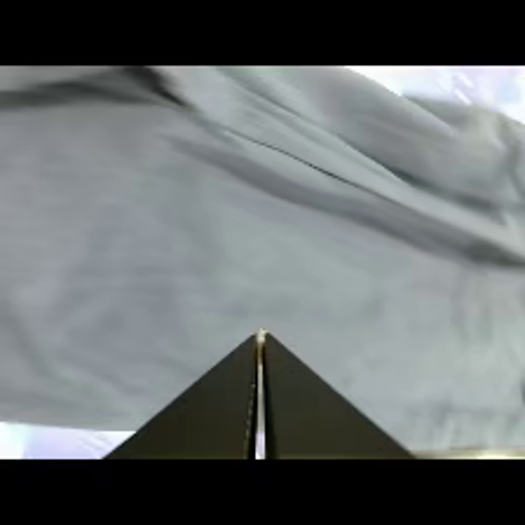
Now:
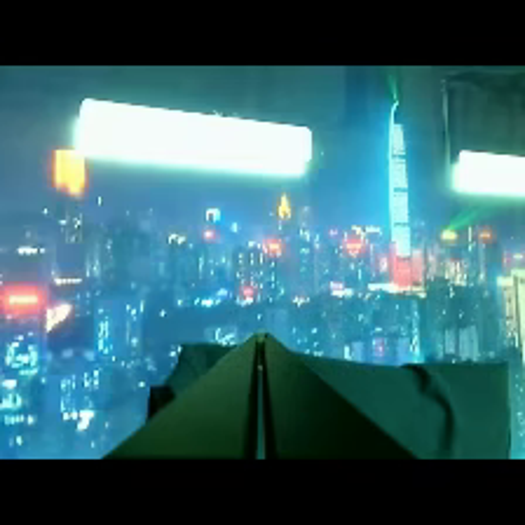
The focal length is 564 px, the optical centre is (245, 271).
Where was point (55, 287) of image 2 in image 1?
out of view
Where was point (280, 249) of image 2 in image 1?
out of view
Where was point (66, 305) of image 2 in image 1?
out of view
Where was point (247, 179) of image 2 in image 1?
out of view
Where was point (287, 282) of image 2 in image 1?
out of view
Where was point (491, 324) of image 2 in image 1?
out of view
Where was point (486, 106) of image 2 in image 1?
out of view
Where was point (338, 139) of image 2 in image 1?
out of view
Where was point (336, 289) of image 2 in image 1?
out of view
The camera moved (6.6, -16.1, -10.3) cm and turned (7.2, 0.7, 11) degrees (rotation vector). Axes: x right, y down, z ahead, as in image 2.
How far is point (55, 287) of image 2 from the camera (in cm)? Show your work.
Match in image 1: out of view, so can't triangulate
Depth by eye ≈ 41.6 cm
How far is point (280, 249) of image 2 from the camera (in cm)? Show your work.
Match in image 1: out of view, so can't triangulate
Depth by eye ≈ 49.2 cm
